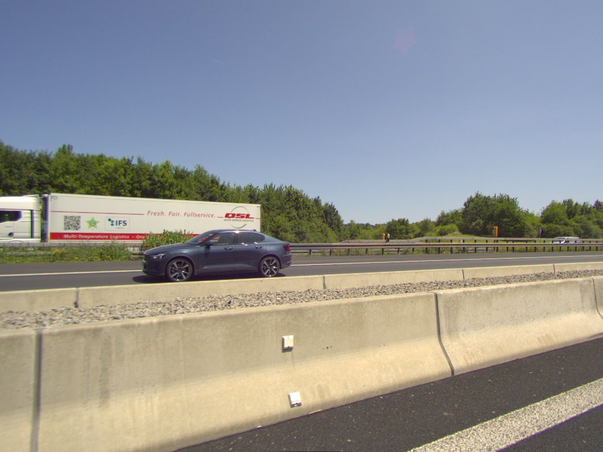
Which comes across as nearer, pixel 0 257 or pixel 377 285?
pixel 377 285

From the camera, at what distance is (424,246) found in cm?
2587

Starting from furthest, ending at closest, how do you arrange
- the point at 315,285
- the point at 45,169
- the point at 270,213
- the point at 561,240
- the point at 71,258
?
the point at 45,169 > the point at 561,240 > the point at 270,213 > the point at 71,258 > the point at 315,285

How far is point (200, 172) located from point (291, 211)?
17.1 m

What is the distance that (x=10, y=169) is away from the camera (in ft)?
136

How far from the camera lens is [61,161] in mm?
44924

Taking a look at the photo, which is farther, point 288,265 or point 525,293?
point 288,265

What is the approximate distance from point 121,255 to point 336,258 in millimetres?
10162

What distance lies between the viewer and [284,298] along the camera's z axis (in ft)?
15.8

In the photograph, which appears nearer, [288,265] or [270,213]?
[288,265]

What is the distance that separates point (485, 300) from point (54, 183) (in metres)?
52.2

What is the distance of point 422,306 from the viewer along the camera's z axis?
12.7ft

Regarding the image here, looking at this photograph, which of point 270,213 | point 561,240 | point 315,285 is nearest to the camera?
point 315,285

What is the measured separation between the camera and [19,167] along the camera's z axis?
138 feet

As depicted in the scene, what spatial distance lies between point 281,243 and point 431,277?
565 cm

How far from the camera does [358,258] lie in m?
18.0

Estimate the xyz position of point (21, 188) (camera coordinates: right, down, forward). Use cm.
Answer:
(-3039, -390, 4158)

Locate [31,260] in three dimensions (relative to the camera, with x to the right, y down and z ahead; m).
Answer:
(-10.03, 1.25, 14.20)

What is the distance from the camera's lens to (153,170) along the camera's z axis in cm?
5246

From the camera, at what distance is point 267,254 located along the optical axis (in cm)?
1182

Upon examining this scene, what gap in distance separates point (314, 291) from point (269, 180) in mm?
65113

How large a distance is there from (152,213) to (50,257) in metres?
9.02

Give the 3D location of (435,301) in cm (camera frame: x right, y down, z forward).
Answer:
(146, 79, 398)
